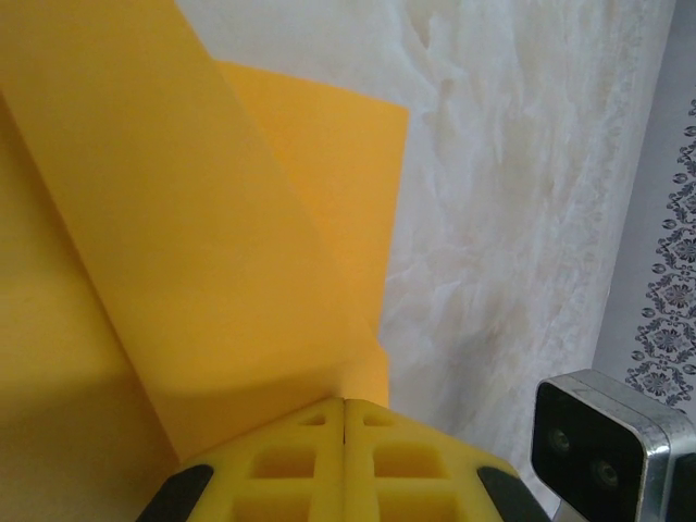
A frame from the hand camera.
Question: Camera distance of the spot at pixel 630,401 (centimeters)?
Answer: 13.7 cm.

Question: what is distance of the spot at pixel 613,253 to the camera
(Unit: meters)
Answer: Depth: 0.501 m.

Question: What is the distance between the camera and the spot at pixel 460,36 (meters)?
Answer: The camera is 0.123 m from the spot at pixel 460,36.

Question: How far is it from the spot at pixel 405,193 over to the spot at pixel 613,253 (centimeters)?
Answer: About 49.2 cm.

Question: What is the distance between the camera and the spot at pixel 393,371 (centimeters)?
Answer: Close to 12.9 cm.

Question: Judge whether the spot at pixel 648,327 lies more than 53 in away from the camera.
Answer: no

